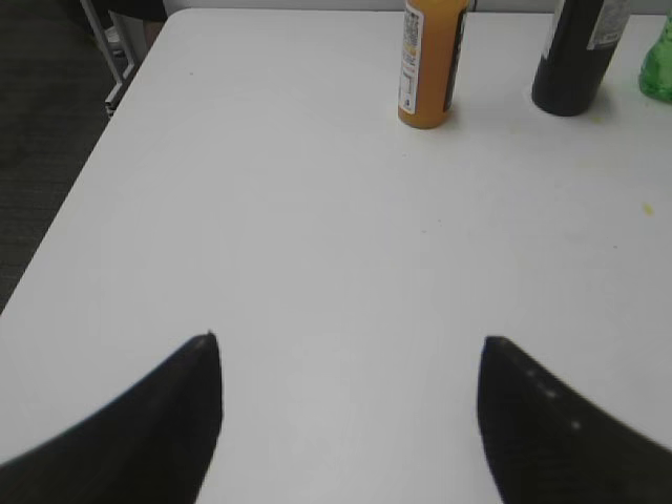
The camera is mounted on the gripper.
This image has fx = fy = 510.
**to point at the bottle at 433,21 how must the gripper move in left right and up down**
Roughly 2.8 in to the right and 3.5 in up.

**What is the forward (approach-axis) distance from the jaw tips to the bottle at 433,21?**
13.6 in.

